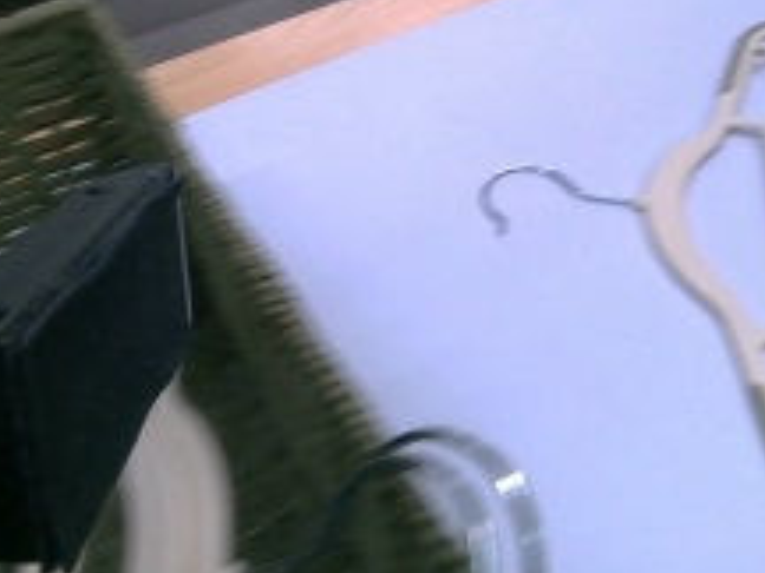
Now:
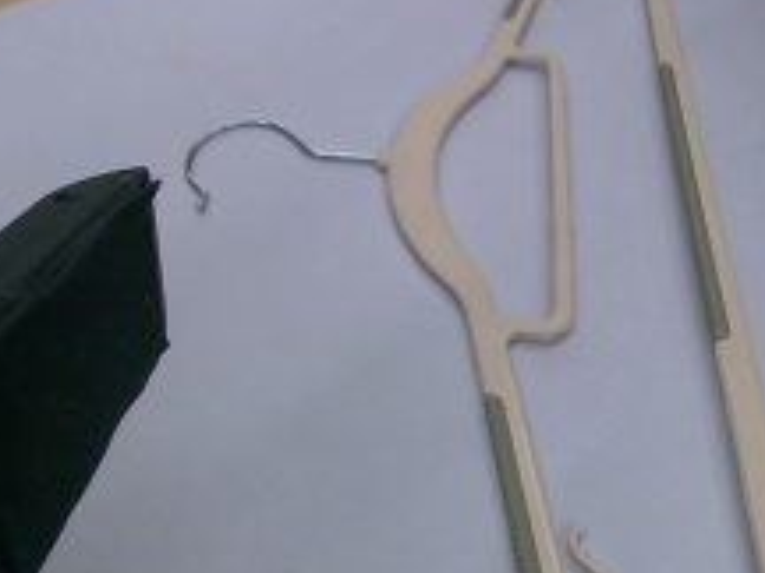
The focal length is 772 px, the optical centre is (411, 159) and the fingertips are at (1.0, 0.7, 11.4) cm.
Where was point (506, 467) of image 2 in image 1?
out of view
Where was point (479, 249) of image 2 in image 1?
[727, 275]
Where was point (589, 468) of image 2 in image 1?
out of view
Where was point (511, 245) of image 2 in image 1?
[753, 274]
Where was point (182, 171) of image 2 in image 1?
[475, 204]
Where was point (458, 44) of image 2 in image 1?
[682, 113]
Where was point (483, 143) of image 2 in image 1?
[717, 192]
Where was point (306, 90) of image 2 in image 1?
[564, 145]
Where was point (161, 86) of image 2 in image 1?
[447, 137]
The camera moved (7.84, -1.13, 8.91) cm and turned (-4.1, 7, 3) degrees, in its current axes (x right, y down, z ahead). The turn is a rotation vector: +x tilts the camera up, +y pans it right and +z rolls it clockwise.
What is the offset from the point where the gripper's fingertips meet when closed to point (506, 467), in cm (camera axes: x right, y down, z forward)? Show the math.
Match in image 1: out of view, so can't triangulate
Depth ≈ 22.4 cm
Right of the camera = (x - centre x) × depth / focal length = (506 - 411) × 22.4 / 772 = 2.8 cm
Down from the camera = (y - centre y) × depth / focal length = (467 - 159) × 22.4 / 772 = 8.9 cm
From the fingertips = (right, down, depth) - fingertips = (2.8, 8.9, 22.4) - (1.0, 0.7, 11.4) = (1.8, 8.2, 11.0) cm
Between the fingers? no
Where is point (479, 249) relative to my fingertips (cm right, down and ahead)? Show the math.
Match in image 1: (727, 275)
Lens distortion: small
With the camera's turn undone = (727, 275) rotated by (4.1, -7, -3) degrees = (624, 202)
Disparity in x = 624 - 479 = 145 px
Pixels from centre = 624 - 411 = 213 px
Depth = (focal length × move right - pixels from centre × move ahead) / disparity = (772 × 7.84 - 213 × 8.91) / 145 = (6052.48 - 1897.83) / 145 = 4154.65 / 145 = 28.7 cm
Right of the camera = (x - centre x) × depth / focal length = (479 - 411) × 28.7 / 772 = 2.5 cm
Down from the camera = (y - centre y) × depth / focal length = (249 - 159) × 28.7 / 772 = 3.3 cm
From the fingertips = (right, down, depth) - fingertips = (2.5, 3.3, 28.7) - (1.0, 0.7, 11.4) = (1.5, 2.6, 17.3) cm
Between the fingers? no
